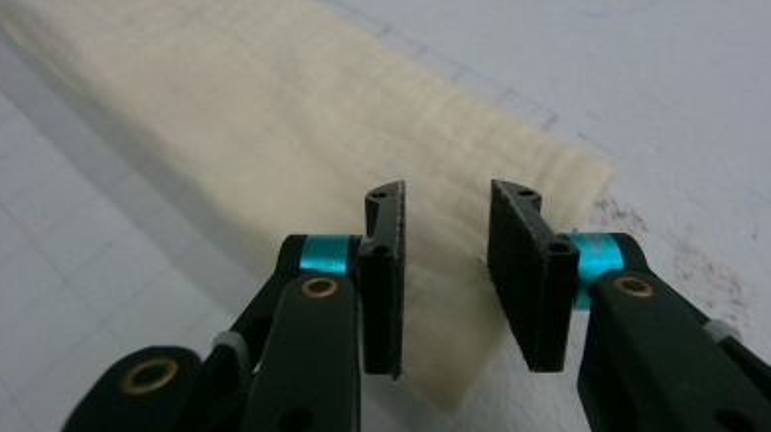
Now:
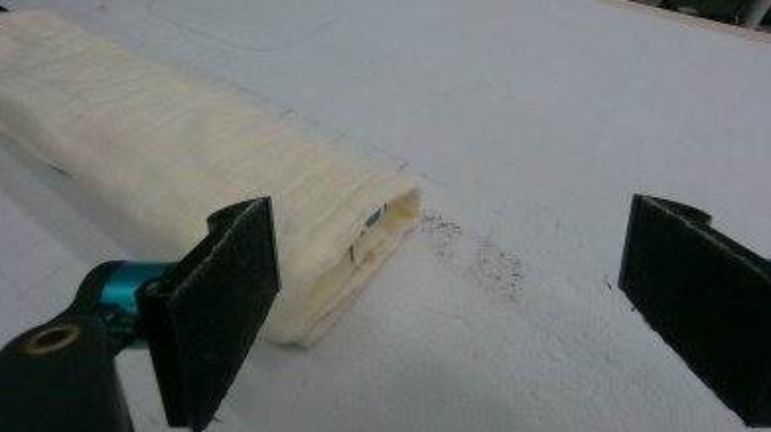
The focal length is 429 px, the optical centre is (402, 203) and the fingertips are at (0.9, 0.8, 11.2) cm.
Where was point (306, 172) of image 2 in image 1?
[460, 148]
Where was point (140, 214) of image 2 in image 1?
[222, 193]
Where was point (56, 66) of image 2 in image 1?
out of view
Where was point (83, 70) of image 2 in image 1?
out of view
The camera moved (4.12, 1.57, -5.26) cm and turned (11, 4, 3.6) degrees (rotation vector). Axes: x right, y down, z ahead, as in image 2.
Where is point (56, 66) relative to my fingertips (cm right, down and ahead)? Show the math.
In image 1: out of view, so can't triangulate
Depth ≈ 22.4 cm
Right of the camera ≈ -18.3 cm
Down from the camera ≈ -7.3 cm
From the fingertips = (right, down, depth) - fingertips = (-18.3, -7.3, 22.4) - (0.9, 0.8, 11.2) = (-19.2, -8.1, 11.2) cm
Would closing now pinch that exact spot? no
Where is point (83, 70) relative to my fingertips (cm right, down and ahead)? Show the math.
In image 1: out of view, so can't triangulate
Depth ≈ 22.1 cm
Right of the camera ≈ -16.6 cm
Down from the camera ≈ -7.0 cm
From the fingertips = (right, down, depth) - fingertips = (-16.6, -7.0, 22.1) - (0.9, 0.8, 11.2) = (-17.5, -7.8, 10.9) cm
Would closing now pinch that exact spot? no
